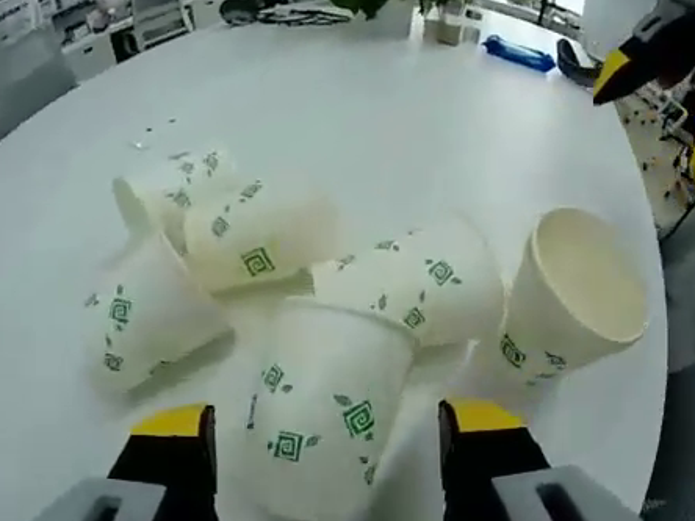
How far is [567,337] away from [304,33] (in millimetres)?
803

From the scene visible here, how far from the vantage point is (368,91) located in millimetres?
405

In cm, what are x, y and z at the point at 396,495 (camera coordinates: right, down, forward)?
(2.7, 11.8, 13.5)

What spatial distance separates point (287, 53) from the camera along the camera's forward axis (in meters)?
0.531

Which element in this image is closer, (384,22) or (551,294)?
(551,294)

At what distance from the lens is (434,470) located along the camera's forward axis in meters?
0.143

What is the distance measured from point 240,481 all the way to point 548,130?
506mm

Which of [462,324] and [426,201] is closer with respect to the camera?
[462,324]

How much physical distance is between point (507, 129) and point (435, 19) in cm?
48.1

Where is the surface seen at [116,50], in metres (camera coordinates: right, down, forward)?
(-1.805, -1.673, 1.744)

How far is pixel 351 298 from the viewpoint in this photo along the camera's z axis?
0.480 feet

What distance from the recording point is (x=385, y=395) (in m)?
0.119

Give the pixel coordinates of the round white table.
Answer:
(443, 129)

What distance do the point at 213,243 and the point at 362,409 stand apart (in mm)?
116

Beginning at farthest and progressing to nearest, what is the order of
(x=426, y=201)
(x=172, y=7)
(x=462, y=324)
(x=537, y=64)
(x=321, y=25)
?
(x=172, y=7) → (x=321, y=25) → (x=537, y=64) → (x=426, y=201) → (x=462, y=324)

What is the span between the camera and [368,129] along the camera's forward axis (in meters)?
0.339

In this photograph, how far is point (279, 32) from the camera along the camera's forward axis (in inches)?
26.33

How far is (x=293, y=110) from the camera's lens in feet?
1.201
